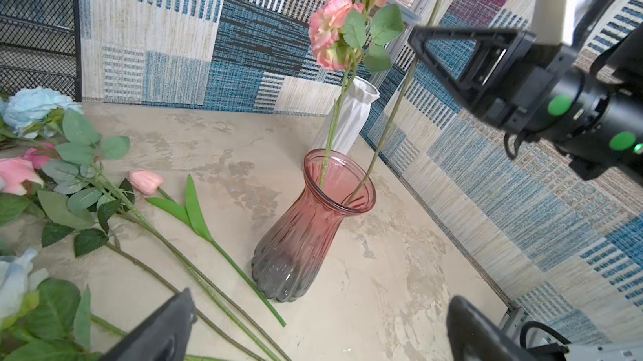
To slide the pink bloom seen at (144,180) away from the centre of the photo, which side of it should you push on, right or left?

right

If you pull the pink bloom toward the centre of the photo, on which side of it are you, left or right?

right

